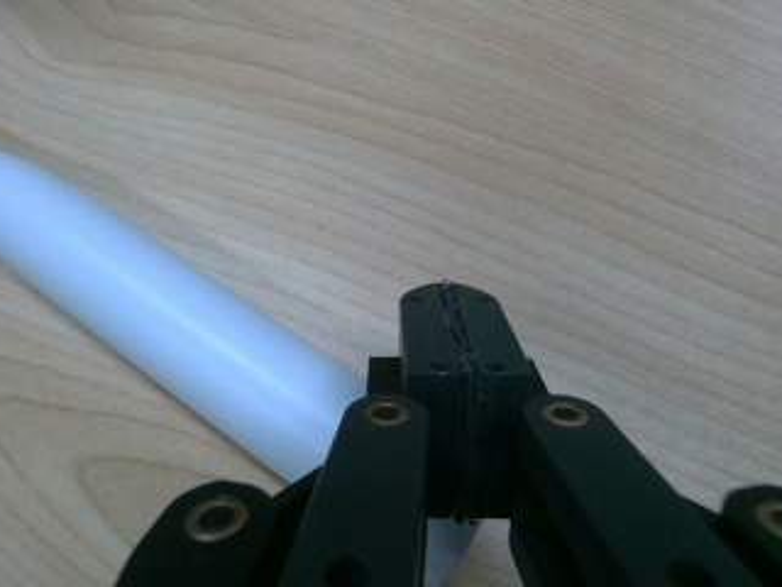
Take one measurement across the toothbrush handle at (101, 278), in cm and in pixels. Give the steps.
Physical span: about 2.5 cm
Endpoints: (76, 316), (136, 229)
Apparent span = sqrt((136 - 76)^2 + (316 - 229)^2) = 106 px
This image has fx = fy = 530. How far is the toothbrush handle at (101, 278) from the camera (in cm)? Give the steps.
Depth = focal length * physical span / apparent span = 530 * 2.5 / 106 = 12.5 cm
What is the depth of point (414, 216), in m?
0.143
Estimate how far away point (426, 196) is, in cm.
14.5
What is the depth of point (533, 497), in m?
0.070
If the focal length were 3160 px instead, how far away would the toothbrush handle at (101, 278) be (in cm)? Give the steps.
Depth = focal length * physical span / apparent span = 3160 * 2.5 / 106 = 74.5 cm
